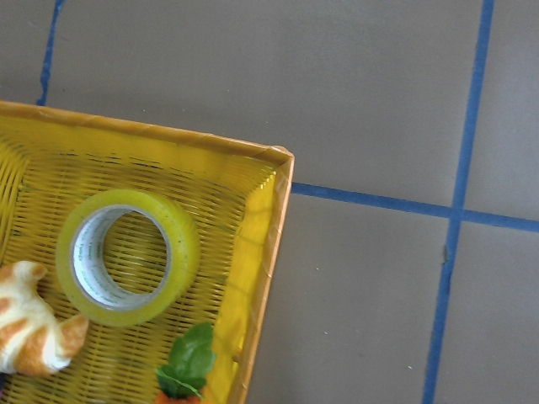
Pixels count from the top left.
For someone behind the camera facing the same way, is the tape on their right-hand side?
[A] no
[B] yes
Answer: A
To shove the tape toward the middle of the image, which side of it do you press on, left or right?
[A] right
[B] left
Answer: B
